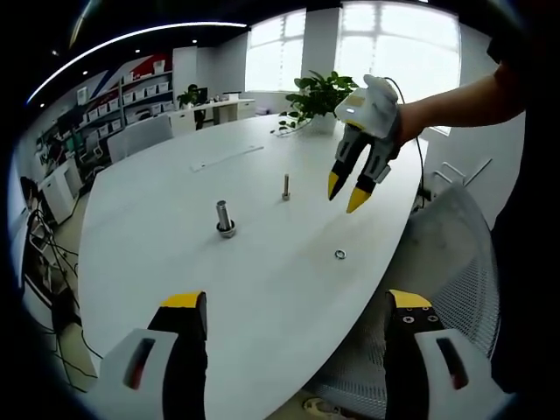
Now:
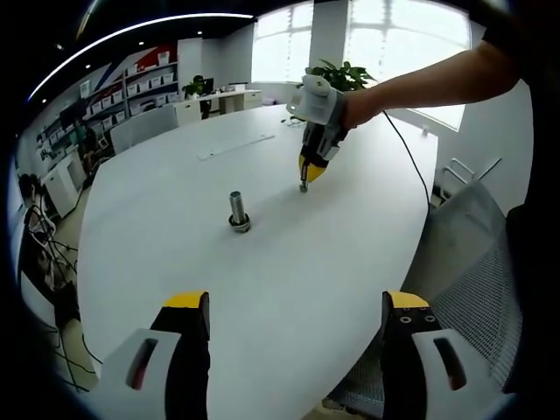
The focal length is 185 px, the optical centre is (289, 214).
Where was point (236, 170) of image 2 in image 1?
[226, 180]
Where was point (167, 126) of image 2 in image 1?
[162, 136]
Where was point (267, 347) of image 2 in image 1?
[248, 339]
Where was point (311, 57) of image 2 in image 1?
[303, 66]
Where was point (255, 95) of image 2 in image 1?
[249, 105]
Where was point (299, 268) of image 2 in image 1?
[280, 269]
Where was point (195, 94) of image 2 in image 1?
[190, 104]
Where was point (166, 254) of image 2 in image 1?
[161, 257]
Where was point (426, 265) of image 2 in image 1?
[406, 266]
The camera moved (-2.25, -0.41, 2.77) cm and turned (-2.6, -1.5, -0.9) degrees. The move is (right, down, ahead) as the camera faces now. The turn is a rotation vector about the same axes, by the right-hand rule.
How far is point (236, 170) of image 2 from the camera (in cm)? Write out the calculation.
Match in image 1: (226, 180)
Lens distortion: small
Corrected for the turn = (226, 180) rotated by (2.6, 1.5, 0.9) degrees = (231, 171)
Parallax in x = 231 − 236 = -5 px, too small to triangulate
Depth by eye ≈ 44.9 cm
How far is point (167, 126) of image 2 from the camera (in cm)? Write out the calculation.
Match in image 1: (162, 136)
Lens distortion: too large to triangulate
Depth by eye ≈ 83.0 cm
